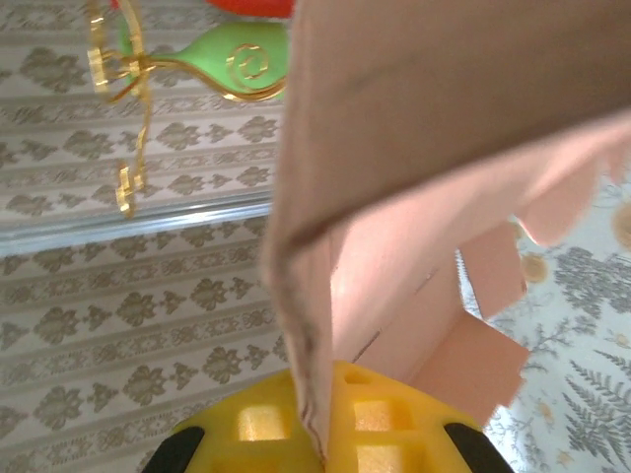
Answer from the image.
Roughly how far is pixel x=530, y=449 from pixel x=608, y=339 in the actual scene?
(A) 10.0 centimetres (B) 31.2 centimetres (C) 55.2 centimetres (D) 17.7 centimetres
D

Tell me the distance between the camera and pixel x=74, y=80.
(A) 25.5 centimetres (B) 49.1 centimetres (C) 13.2 centimetres (D) 6.9 centimetres
B

Which one is closer to the lens, pixel x=30, y=155 or pixel x=335, y=456, in this image?
(A) pixel x=335, y=456 (B) pixel x=30, y=155
A

